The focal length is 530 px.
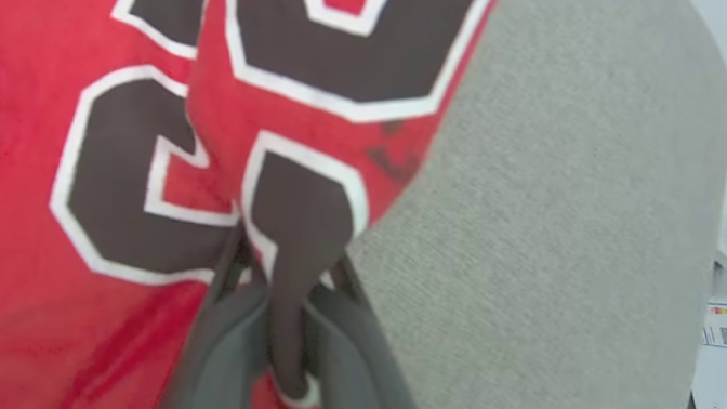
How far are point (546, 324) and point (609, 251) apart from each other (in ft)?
0.205

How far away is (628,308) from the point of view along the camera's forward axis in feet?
1.016

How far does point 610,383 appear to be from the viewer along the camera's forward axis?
296mm

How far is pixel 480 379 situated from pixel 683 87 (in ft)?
0.852

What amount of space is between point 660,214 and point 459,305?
0.169 meters

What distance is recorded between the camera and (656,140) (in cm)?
34.5

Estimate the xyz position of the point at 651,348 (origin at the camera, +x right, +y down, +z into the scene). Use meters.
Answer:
(0.159, 0.080, 0.320)

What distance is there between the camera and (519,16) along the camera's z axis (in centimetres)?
28.3

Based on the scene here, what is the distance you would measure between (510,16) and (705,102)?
206mm

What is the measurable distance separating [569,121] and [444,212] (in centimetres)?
10.3

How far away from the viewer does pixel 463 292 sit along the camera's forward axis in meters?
0.242

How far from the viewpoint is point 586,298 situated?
29.0cm

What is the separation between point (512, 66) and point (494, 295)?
0.370ft

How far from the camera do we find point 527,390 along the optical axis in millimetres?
261

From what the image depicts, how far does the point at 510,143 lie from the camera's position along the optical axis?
0.266 metres

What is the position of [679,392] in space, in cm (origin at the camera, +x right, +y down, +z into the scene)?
(18.2, 10.9, 33.5)

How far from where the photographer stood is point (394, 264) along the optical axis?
223 millimetres

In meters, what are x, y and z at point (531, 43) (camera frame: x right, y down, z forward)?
(0.085, -0.083, 0.286)
